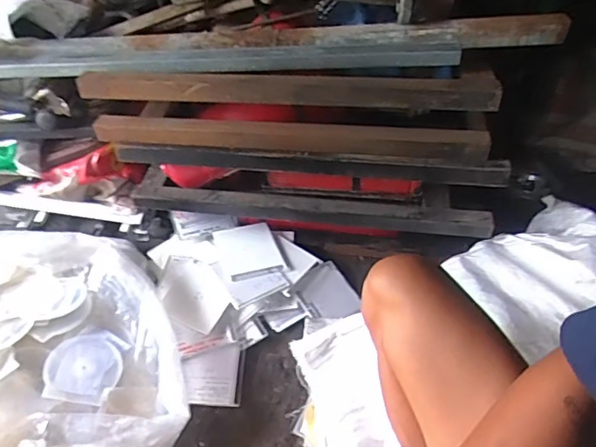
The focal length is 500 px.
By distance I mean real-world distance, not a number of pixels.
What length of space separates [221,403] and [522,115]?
1.023 metres

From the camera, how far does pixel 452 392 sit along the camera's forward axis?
0.536 meters

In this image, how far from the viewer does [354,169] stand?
886 mm

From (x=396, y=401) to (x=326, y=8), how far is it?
0.721 meters

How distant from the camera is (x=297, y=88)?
82.5cm

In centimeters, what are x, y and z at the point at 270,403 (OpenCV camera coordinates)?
(-4.9, 32.5, 91.1)

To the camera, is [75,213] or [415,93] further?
[75,213]

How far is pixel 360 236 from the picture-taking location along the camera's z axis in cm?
111.0

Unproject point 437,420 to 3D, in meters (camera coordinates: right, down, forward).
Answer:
(0.146, 0.207, 0.537)

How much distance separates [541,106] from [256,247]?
33.06 inches

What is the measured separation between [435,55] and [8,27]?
77.8cm

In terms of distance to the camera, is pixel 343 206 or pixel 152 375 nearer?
pixel 152 375

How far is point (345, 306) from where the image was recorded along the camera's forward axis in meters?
1.054

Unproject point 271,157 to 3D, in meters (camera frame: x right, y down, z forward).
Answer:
(-0.047, -0.119, 0.899)

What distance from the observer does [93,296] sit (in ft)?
2.981

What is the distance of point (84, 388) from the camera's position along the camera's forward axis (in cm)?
80.3

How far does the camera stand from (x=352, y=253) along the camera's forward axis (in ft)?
3.716

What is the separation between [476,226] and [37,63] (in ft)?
2.828

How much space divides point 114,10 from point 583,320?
1190 millimetres

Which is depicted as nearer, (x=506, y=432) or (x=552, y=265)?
(x=506, y=432)

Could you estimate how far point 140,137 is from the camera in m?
0.930

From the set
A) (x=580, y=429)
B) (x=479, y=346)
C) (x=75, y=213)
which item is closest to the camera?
(x=580, y=429)

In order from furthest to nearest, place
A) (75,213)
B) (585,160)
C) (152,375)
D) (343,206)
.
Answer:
(585,160) > (75,213) > (343,206) > (152,375)
